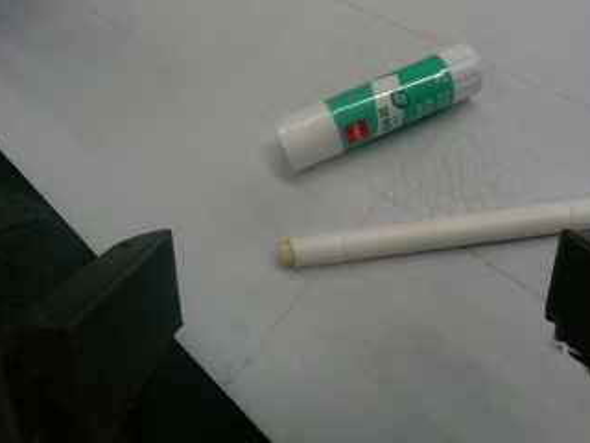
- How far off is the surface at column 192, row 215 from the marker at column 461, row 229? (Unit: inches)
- Straight line: 5.1 in.
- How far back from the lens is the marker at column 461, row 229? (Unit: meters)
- I'd say 0.160 m.
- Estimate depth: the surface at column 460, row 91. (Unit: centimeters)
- Looks like 17.9 cm.
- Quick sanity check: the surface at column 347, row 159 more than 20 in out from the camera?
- no
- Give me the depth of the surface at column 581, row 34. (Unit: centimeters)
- I'd say 19.4 cm.
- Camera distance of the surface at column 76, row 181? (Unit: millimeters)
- It's about 234 mm away.
